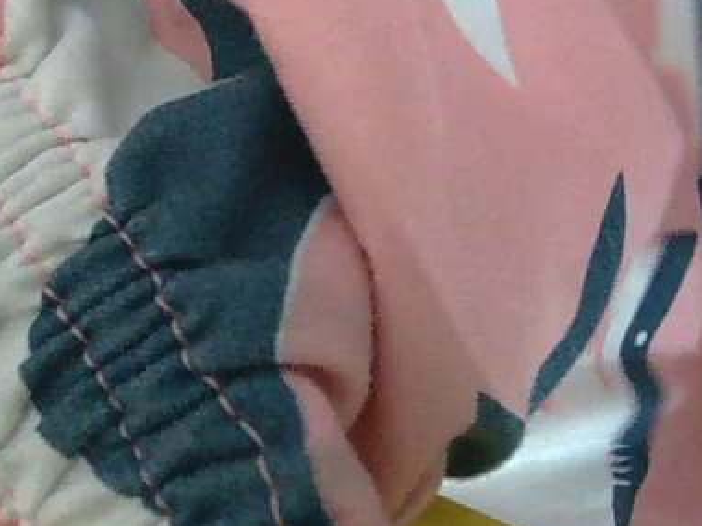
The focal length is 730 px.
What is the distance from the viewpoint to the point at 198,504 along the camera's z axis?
0.06 m

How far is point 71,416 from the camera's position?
0.06 m

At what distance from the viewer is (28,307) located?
6.6 cm

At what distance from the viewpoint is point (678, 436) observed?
0.21 meters

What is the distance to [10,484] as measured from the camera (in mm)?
62
